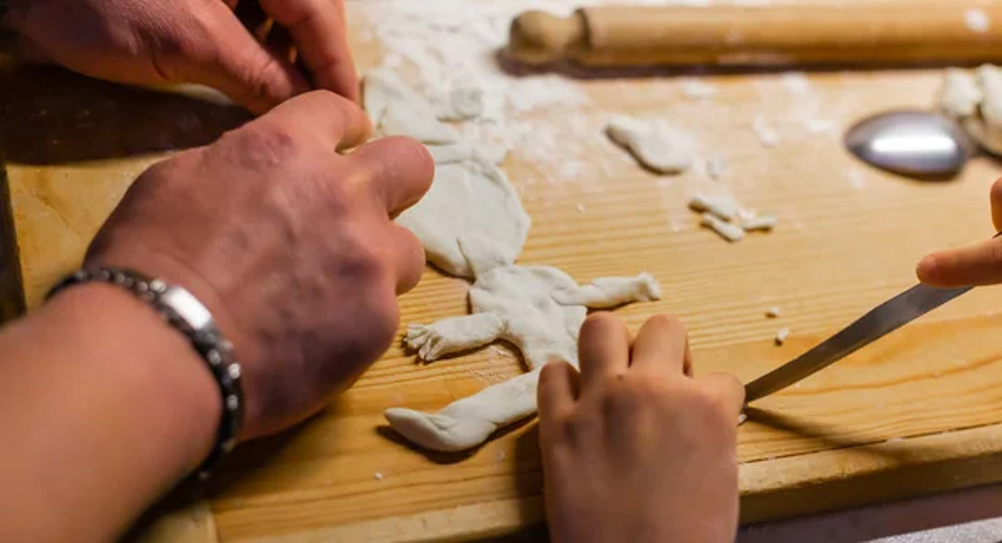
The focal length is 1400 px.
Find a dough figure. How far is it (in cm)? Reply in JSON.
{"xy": [485, 254], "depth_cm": 55.5}
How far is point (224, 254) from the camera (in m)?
0.45
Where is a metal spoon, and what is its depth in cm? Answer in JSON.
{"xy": [910, 144], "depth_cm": 63.0}
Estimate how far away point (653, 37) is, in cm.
64.6
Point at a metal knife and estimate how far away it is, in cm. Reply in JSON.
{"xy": [854, 338], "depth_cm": 50.5}
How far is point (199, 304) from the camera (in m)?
0.43
